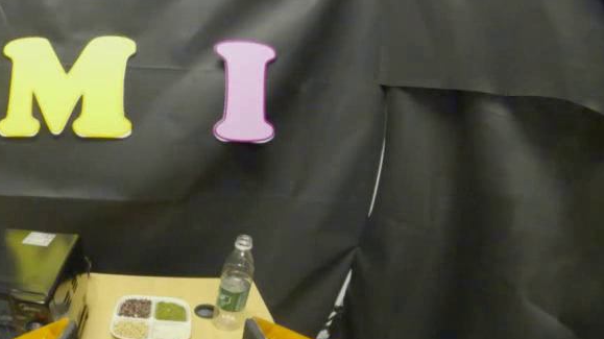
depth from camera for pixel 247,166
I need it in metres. 0.869 metres
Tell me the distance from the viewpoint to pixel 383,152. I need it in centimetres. 102.8 centimetres
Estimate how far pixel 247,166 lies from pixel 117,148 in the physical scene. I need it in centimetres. 34.0 centimetres
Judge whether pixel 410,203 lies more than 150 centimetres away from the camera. no
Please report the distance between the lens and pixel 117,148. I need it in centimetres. 71.6 centimetres
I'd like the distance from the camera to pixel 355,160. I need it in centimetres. 99.7 centimetres
